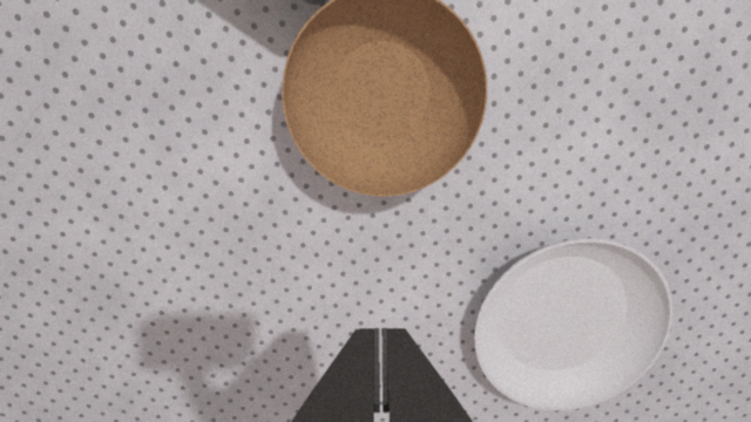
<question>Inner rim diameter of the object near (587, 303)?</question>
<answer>12.8cm.</answer>
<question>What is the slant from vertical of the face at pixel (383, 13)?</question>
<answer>46°.</answer>
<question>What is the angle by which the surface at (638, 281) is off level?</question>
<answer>37°.</answer>
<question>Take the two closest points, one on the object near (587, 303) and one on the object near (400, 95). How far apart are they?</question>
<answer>8.3cm.</answer>
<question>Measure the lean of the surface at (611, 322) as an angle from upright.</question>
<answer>90°.</answer>
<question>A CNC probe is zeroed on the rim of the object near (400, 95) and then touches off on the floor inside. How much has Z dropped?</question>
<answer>3.6cm.</answer>
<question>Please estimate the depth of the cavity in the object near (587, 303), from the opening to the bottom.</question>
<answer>1.8cm.</answer>
